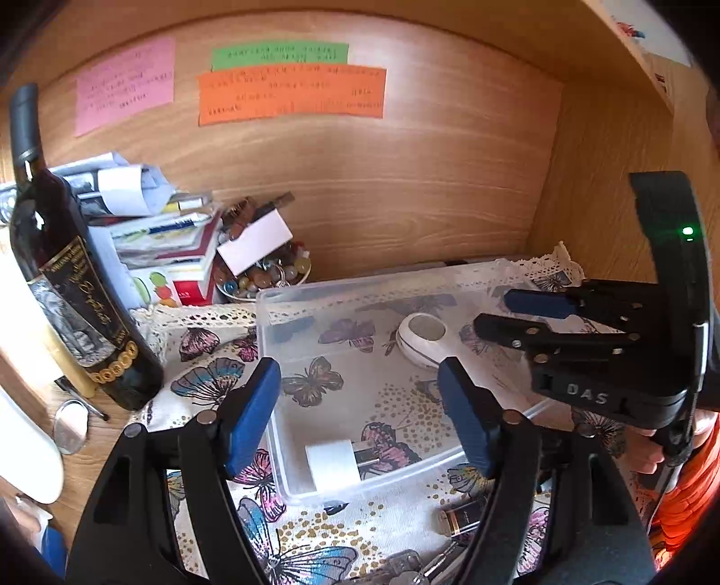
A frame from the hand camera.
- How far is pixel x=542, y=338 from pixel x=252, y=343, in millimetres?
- Around 240 mm.
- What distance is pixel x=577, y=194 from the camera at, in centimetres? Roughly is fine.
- About 32 cm from the camera.
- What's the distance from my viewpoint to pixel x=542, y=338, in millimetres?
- 121 mm, roughly.
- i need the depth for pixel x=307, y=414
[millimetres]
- It's 202 mm away.
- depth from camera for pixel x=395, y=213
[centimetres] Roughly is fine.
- Pixel x=395, y=213 sits about 36 cm away.
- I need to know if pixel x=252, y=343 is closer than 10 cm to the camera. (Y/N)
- N
